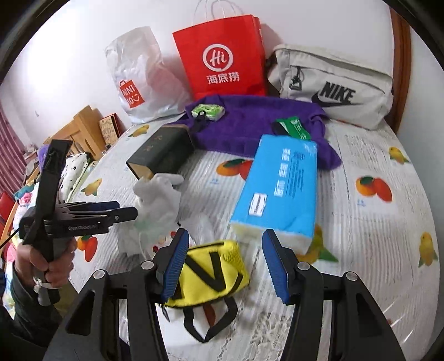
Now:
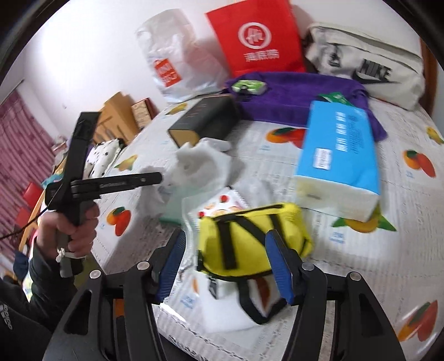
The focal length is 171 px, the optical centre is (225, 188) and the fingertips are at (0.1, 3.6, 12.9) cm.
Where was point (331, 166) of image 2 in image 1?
[264, 213]
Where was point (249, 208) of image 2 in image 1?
[194, 245]
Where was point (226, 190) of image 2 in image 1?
[175, 226]
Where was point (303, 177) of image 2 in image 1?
[237, 223]
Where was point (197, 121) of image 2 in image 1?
[151, 156]
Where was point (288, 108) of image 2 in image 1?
[239, 141]
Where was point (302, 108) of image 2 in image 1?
[253, 140]
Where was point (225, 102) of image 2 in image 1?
[179, 134]
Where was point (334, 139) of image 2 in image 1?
[274, 182]
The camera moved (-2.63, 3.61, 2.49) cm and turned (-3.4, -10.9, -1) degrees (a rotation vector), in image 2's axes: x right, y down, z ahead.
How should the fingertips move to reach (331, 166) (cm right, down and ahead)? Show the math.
In image 1: (264, 213)
Lens distortion: too large to triangulate
Depth by eye ≈ 13.5 cm
Right of the camera ≈ 9.7 cm
Down from the camera ≈ -2.1 cm
Offset = (right, down, depth) − fingertips = (9.7, -2.1, 13.5) − (0.1, 3.6, 12.9) = (9.6, -5.7, 0.6) cm
Between the fingers? no
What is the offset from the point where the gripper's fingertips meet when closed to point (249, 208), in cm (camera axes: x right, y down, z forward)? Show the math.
In image 1: (194, 245)
Lens distortion: too large to triangulate
Depth by eye ≈ 19.3 cm
Right of the camera = (x − centre x) × depth ÷ focal length = (249 − 225) × 19.3 ÷ 171 = 2.7 cm
Down from the camera = (y − centre y) × depth ÷ focal length = (208 − 188) × 19.3 ÷ 171 = 2.3 cm
Offset = (right, down, depth) − fingertips = (2.7, 2.3, 19.3) − (0.1, 3.6, 12.9) = (2.6, -1.3, 6.4) cm
Between the fingers? no
